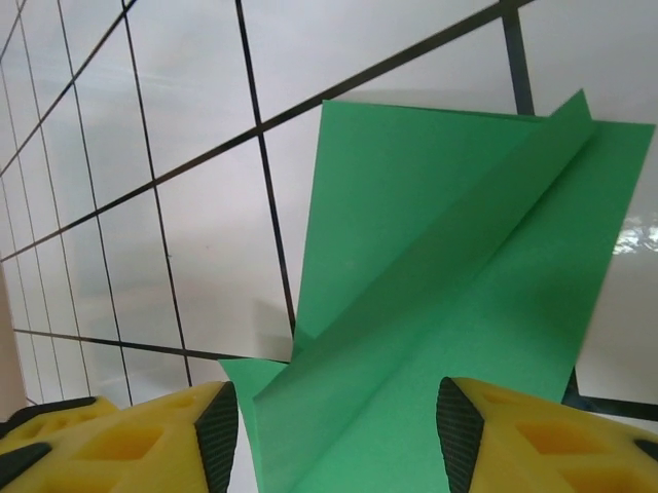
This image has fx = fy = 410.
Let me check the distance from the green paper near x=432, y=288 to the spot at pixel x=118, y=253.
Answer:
About 24.3 cm apart.
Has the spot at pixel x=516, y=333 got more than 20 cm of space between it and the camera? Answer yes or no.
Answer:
no
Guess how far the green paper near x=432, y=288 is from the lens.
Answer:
The camera is 11.6 cm from the green paper near x=432, y=288.
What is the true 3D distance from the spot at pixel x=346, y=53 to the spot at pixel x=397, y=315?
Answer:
It's about 8.6 cm.
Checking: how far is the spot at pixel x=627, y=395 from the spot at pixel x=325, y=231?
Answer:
About 9.9 cm apart.
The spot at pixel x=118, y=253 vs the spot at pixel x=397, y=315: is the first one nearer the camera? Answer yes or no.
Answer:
no
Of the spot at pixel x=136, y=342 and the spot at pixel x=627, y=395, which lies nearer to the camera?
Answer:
It's the spot at pixel x=627, y=395.
